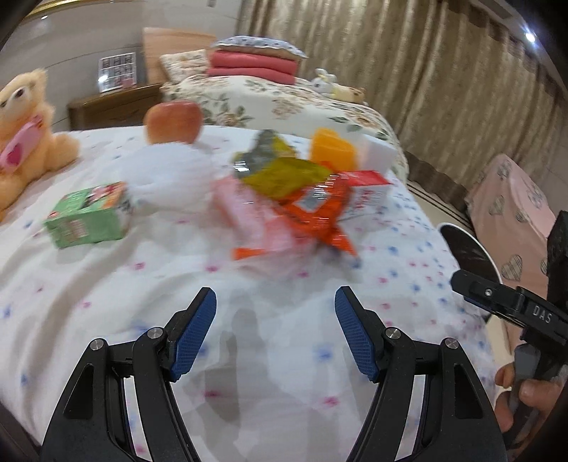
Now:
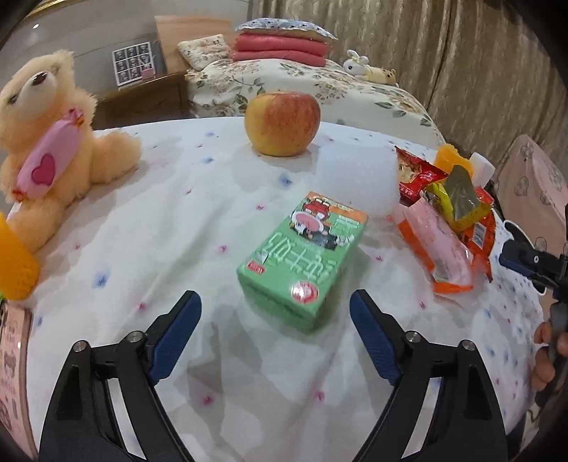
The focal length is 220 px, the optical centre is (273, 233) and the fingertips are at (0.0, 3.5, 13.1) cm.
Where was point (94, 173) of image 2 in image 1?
[47, 162]
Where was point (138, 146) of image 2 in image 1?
[76, 146]
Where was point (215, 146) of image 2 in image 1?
[127, 148]
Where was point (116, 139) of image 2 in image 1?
[61, 140]
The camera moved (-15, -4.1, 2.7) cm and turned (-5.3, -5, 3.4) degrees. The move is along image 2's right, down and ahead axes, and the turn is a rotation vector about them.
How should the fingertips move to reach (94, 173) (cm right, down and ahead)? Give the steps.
Match in image 1: (47, 162)
Lens distortion: too large to triangulate
Depth by eye ≈ 18.8 cm
Right of the camera ≈ -21.3 cm
Down from the camera ≈ -7.1 cm
From the fingertips = (right, down, depth) - fingertips = (-21.3, -7.1, 18.8) - (0.0, 3.5, 13.1) = (-21.3, -10.6, 5.7) cm
Is that point where the fingertips would close? no
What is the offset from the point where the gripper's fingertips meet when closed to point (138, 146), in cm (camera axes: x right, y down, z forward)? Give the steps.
Match in image 1: (76, 146)
Lens distortion: too large to triangulate
Depth by eye ≈ 21.8 cm
Right of the camera ≈ -16.7 cm
Down from the camera ≈ -10.7 cm
From the fingertips = (right, down, depth) - fingertips = (-16.7, -10.7, 21.8) - (0.0, 3.5, 13.1) = (-16.7, -14.2, 8.7) cm
Is that point where the fingertips would close? no
